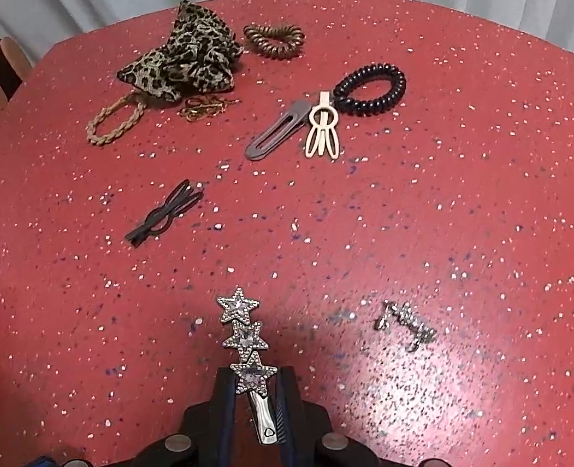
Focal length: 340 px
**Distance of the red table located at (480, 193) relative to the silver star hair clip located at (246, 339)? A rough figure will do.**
about 0.17 m

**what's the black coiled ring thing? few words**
a spiral hair tie

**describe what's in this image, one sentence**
A black gripper is at a silver star hair clip on a speckled red table, with other hair clips, coiled hair ties and a leopard-print scrunchie spread around.

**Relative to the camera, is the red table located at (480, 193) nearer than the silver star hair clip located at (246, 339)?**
no

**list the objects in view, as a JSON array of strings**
["silver star hair clip", "small silver ornate hair clip", "black bow-shaped hair clip", "grey snap clip", "gold looped hair clip", "black coiled hair tie", "brown coiled hair tie", "leopard-print scrunchie", "tan braided hair tie", "small gold clip", "red speckled table", "black gripper", "light curtain"]

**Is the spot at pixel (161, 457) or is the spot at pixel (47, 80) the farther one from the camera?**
the spot at pixel (47, 80)

